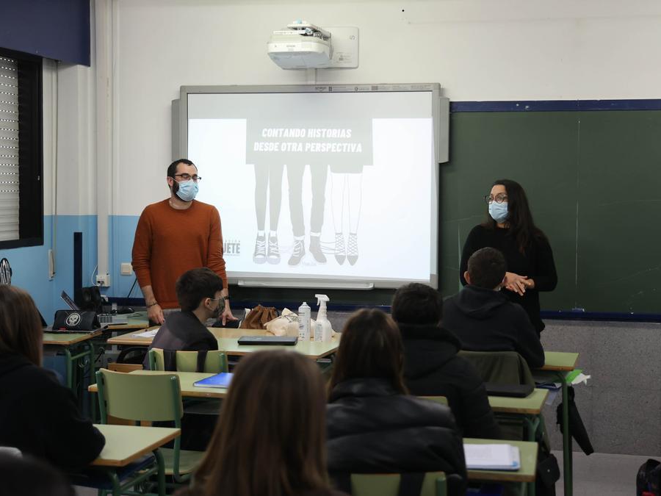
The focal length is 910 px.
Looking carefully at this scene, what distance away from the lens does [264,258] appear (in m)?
6.42

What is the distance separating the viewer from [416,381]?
304cm

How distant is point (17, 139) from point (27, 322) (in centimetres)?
414

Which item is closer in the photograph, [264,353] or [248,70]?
[264,353]

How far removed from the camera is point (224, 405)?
5.20 ft

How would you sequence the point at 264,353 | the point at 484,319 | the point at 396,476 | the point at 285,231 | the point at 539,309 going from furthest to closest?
the point at 285,231, the point at 539,309, the point at 484,319, the point at 396,476, the point at 264,353

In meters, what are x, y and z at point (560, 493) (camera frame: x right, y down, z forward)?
(1.26, 1.35, 4.95)

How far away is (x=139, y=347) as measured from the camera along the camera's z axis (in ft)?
17.1

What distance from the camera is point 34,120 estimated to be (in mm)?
6470

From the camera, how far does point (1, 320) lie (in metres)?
2.60

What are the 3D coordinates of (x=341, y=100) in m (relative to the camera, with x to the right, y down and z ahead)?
(0.07, -1.02, 6.23)

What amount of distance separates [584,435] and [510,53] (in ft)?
8.75

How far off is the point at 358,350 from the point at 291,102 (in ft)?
13.7

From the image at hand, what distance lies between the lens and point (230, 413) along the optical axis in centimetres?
155

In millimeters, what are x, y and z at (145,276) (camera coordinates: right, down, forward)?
(-1179, 182, 5783)

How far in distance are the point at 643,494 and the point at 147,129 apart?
4.29 metres

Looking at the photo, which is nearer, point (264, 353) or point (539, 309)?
point (264, 353)

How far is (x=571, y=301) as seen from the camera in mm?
5923

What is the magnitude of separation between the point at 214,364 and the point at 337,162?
8.08 ft

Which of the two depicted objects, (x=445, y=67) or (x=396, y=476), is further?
(x=445, y=67)

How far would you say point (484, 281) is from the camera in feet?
13.4

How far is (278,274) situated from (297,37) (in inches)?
64.7

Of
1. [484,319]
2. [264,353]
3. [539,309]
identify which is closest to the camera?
[264,353]
